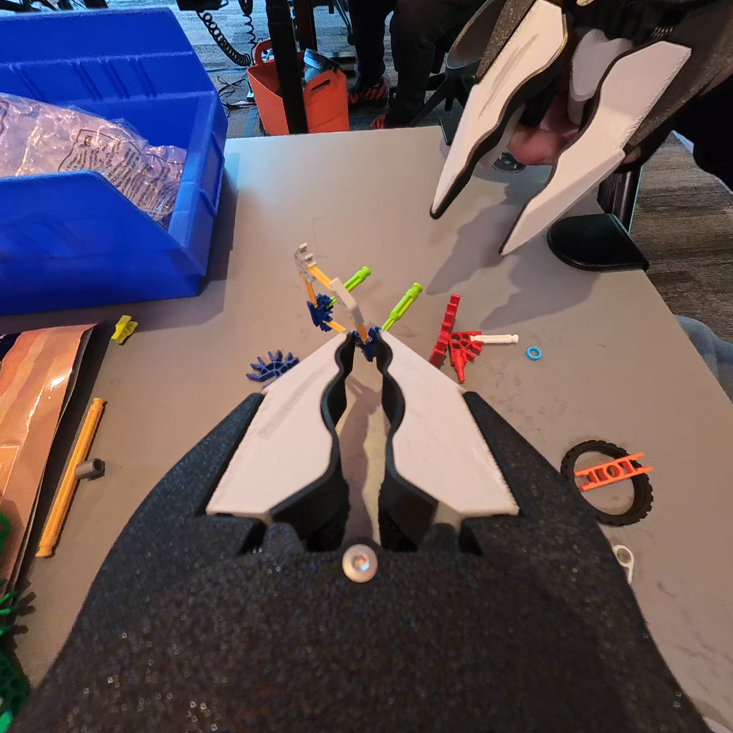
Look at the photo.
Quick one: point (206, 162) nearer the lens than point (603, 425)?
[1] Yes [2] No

[2]

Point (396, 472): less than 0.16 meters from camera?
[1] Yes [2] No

[1]

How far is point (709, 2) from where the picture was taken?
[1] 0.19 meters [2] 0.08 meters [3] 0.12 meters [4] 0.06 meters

[3]

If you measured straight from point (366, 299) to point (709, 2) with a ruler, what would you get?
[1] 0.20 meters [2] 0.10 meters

[1]

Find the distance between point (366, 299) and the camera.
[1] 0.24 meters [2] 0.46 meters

[1]

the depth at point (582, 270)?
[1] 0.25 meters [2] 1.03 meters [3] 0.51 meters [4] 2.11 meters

[1]

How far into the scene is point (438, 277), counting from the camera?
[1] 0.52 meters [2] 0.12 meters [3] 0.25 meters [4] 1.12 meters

[3]

